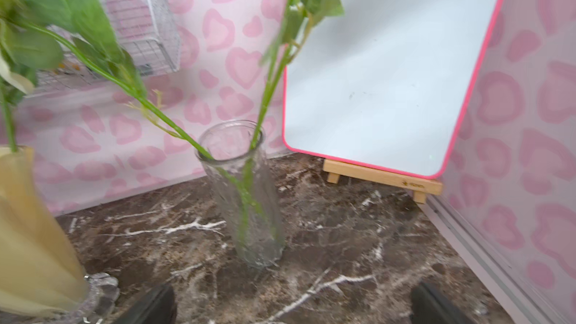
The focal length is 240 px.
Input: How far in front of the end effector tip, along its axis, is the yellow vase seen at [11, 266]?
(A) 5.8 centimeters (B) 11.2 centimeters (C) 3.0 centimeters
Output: (B) 11.2 centimeters
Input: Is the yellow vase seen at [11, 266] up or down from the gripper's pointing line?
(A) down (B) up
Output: (A) down
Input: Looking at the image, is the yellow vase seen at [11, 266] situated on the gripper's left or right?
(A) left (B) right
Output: (A) left
